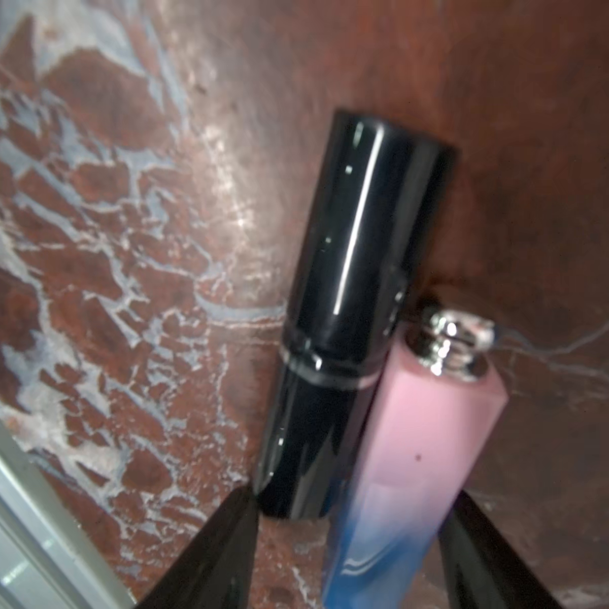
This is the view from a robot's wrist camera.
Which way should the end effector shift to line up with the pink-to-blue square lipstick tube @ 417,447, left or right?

Right, judging by the image.

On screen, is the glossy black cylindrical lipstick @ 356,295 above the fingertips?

Yes.

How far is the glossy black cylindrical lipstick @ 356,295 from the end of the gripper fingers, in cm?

Looks like 6.6 centimeters.

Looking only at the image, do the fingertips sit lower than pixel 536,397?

Yes.

